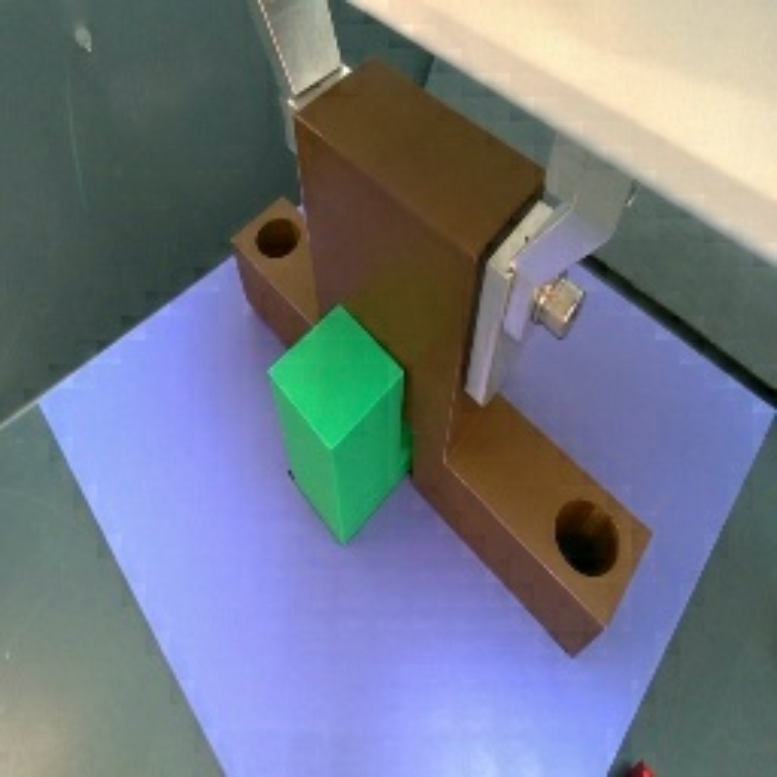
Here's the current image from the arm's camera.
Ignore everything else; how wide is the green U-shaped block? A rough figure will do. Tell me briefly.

From the image, the width of the green U-shaped block is estimated at 6 cm.

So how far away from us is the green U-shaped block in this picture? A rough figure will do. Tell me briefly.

Relative to the camera, the green U-shaped block sits at a depth of 14 cm.

